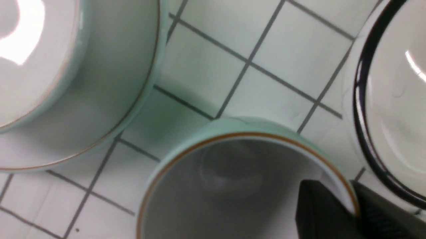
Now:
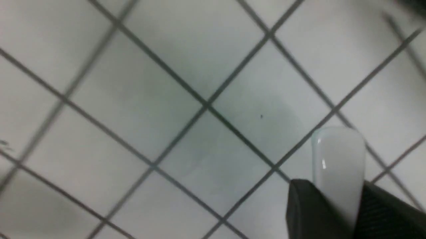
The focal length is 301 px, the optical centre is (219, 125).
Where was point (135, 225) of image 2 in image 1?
out of view
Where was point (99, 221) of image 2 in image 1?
out of view
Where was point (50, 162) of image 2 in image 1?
out of view
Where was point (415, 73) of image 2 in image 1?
out of view
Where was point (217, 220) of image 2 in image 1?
out of view
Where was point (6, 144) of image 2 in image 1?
out of view
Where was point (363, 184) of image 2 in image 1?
on the gripper
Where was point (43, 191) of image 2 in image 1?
out of view
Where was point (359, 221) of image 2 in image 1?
on the gripper
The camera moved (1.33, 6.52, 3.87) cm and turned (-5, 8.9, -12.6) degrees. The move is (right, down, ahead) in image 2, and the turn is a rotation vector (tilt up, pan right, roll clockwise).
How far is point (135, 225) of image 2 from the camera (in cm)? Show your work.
Match in image 1: out of view, so can't triangulate
Depth by eye ≈ 18.2 cm
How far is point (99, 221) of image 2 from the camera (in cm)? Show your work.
Match in image 1: out of view, so can't triangulate
Depth by eye ≈ 17.9 cm
